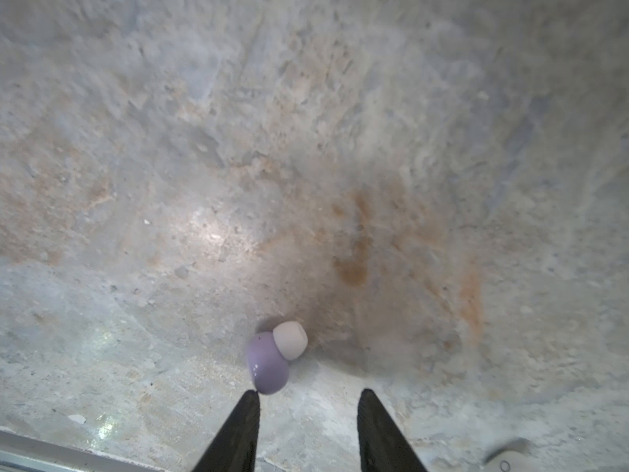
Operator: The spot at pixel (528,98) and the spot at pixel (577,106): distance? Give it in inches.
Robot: 0.5
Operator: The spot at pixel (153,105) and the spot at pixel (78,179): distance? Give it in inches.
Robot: 1.4
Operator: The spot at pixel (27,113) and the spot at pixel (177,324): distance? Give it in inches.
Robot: 3.0
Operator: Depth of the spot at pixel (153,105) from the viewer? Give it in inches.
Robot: 2.9
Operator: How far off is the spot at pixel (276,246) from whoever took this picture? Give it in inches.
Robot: 3.4
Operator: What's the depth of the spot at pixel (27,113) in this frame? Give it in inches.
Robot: 3.0
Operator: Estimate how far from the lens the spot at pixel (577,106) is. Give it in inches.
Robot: 2.9
